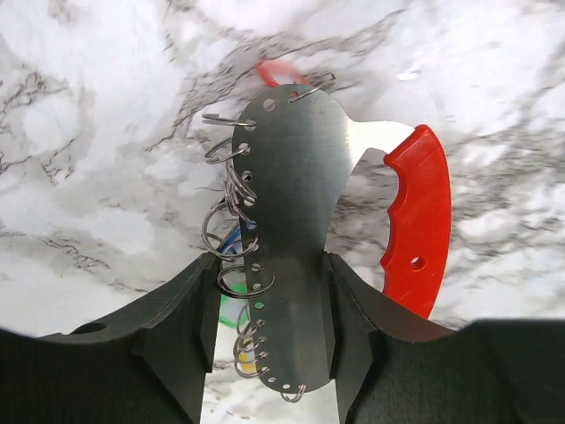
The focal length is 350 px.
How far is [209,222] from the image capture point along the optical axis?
21.8 centimetres

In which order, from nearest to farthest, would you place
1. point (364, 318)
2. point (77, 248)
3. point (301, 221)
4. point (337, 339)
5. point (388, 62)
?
1. point (364, 318)
2. point (337, 339)
3. point (301, 221)
4. point (388, 62)
5. point (77, 248)

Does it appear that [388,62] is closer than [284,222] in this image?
No

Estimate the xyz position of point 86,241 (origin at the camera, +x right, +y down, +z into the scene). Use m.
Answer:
(-0.124, 0.019, 0.220)

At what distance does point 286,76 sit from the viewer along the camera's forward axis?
19.2cm

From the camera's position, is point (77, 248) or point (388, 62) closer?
point (388, 62)

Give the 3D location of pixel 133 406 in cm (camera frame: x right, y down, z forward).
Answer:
(-2.9, 3.8, 6.7)

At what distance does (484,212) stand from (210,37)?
193 millimetres

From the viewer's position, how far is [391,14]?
184 mm

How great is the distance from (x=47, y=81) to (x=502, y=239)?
0.288 meters

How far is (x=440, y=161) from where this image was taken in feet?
0.446

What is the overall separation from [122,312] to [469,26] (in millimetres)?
212

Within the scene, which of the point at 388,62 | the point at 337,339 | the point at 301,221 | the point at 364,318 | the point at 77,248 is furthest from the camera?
the point at 77,248

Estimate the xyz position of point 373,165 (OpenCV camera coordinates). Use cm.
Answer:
(5.4, -2.8, 20.8)

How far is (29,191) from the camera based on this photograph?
0.688 ft

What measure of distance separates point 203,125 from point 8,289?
0.564 ft

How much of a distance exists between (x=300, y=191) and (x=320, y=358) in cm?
8.7

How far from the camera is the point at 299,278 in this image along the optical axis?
0.517ft

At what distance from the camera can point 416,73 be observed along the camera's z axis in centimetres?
19.3

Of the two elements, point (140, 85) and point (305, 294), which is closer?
point (305, 294)

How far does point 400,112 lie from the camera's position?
19.9cm

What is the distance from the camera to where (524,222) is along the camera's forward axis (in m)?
0.222

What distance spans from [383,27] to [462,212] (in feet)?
0.396
